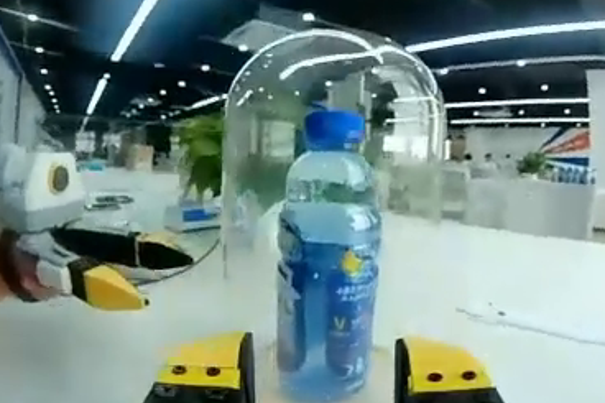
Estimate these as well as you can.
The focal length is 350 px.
Verify: width of the Mizone bottle > 10 cm? (Y/N)
N
depth of the Mizone bottle
(in cm) Leave out the unit.
20.6
